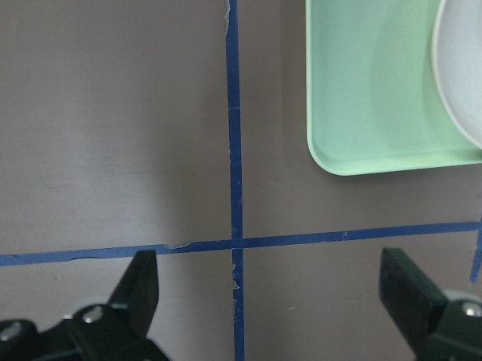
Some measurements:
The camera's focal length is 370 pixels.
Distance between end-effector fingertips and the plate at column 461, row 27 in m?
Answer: 0.264 m
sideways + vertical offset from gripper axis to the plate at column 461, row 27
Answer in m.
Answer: right: 0.162 m and up: 0.121 m
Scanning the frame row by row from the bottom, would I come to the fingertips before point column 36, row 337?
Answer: no
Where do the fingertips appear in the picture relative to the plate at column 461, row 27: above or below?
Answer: below
